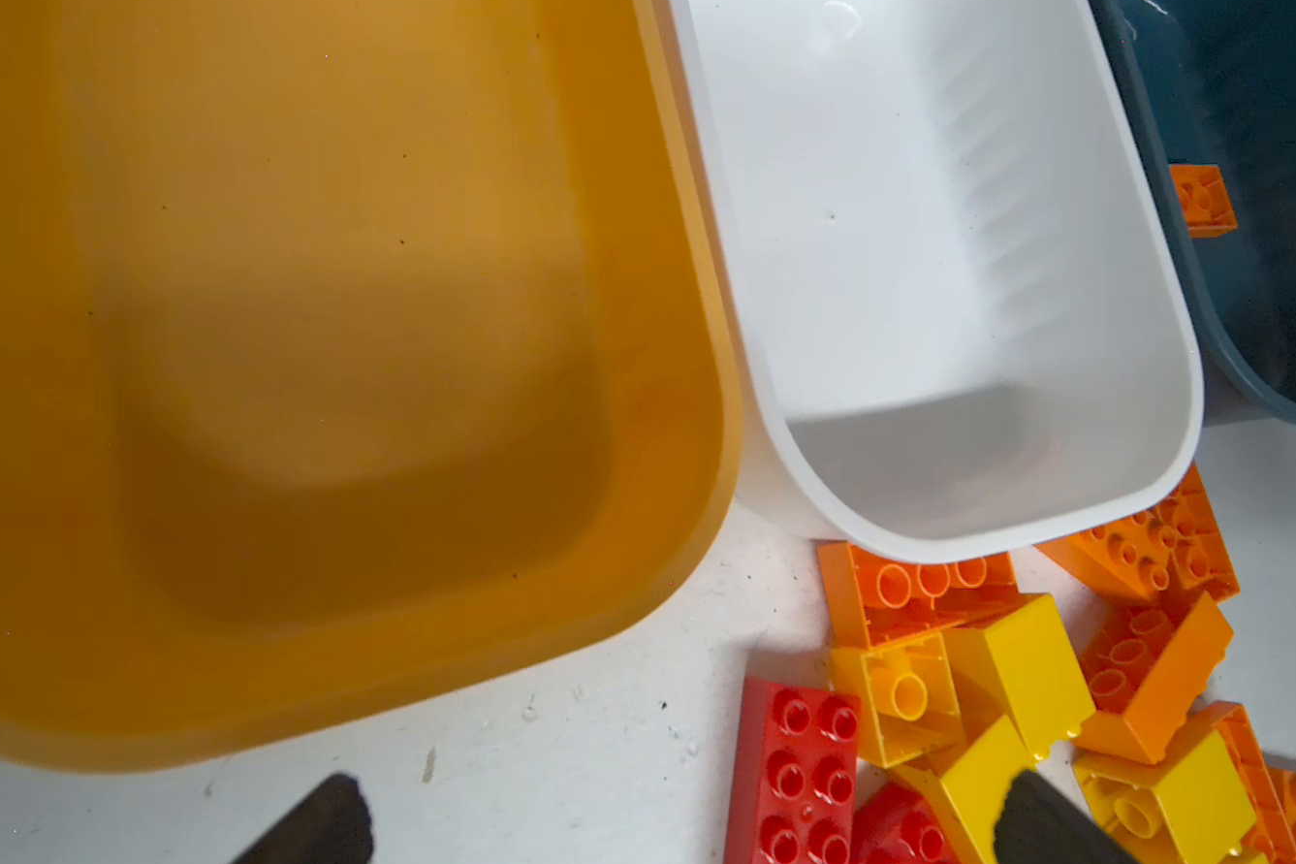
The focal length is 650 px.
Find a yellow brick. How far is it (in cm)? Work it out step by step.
Location: (1015, 658)
Endpoints: (962, 708), (1077, 661)
Apparent size = sqrt((1077 - 962)^2 + (708 - 661)^2) = 124 px
Physical size ≈ 4.1 cm
Distance from the camera = focal length * physical size / apparent size = 650 * 4.1 / 124 = 21.5 cm
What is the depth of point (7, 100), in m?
0.156
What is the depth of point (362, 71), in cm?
20.7
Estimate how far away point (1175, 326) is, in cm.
21.3
